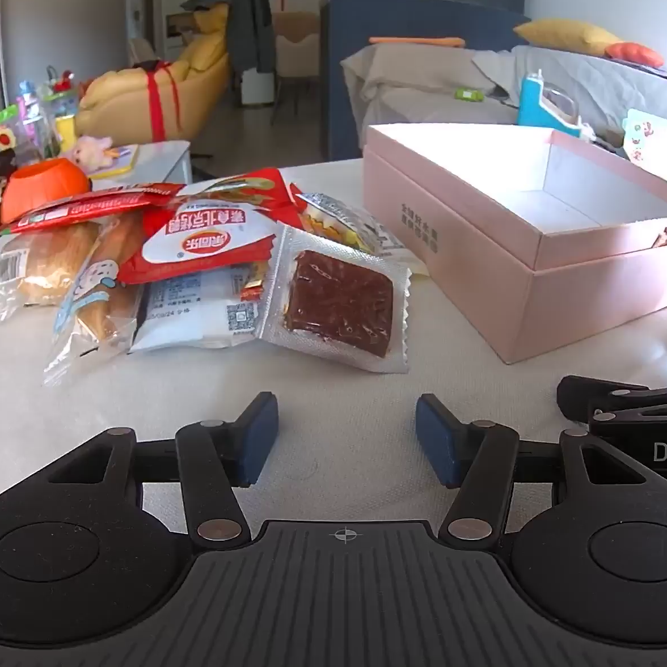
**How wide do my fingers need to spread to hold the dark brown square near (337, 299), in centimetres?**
About 4.9 centimetres.

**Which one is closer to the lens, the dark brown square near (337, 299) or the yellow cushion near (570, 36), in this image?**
The dark brown square.

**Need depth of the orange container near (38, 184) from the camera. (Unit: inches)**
About 18.1 inches.

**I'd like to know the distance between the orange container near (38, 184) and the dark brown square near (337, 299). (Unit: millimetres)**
About 527 millimetres.

